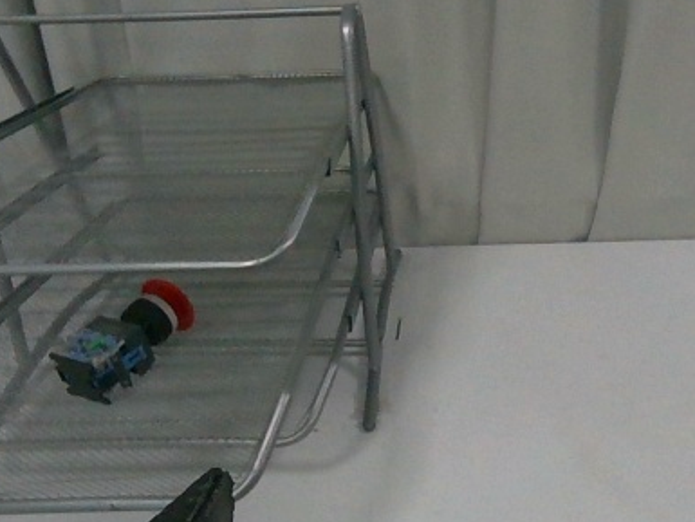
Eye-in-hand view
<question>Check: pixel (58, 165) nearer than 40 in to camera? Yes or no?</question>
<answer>Yes</answer>
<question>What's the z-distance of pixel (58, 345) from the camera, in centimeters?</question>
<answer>60.3 cm</answer>
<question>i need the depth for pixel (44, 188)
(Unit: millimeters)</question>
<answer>560 mm</answer>
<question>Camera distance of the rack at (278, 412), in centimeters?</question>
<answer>38.0 cm</answer>
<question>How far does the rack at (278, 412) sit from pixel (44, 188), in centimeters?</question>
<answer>28.9 cm</answer>
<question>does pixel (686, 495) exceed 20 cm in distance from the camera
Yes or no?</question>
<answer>Yes</answer>
